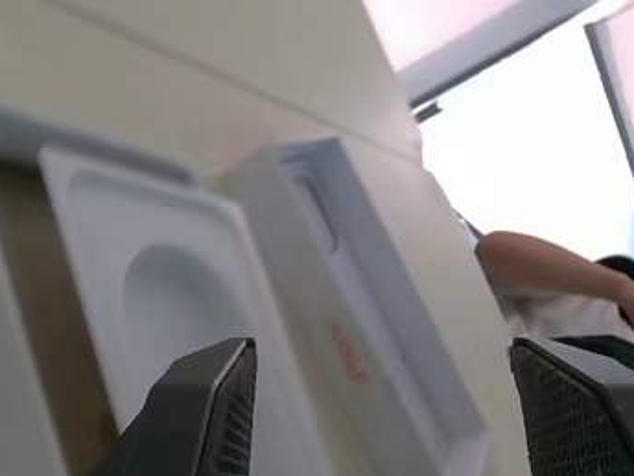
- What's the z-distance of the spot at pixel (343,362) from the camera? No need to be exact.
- About 0.33 meters.
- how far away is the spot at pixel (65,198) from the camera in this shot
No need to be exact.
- That's 0.18 meters.
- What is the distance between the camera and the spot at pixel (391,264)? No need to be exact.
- 0.42 meters from the camera.
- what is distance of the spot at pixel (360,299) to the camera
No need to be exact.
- It's about 0.40 meters away.
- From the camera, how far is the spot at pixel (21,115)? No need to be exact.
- I'd estimate 0.19 meters.
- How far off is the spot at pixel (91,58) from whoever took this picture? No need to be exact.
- Roughly 0.28 meters from the viewpoint.
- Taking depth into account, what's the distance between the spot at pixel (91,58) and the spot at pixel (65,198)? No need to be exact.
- The distance is about 0.11 meters.
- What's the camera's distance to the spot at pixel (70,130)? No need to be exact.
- I'd say 0.21 meters.
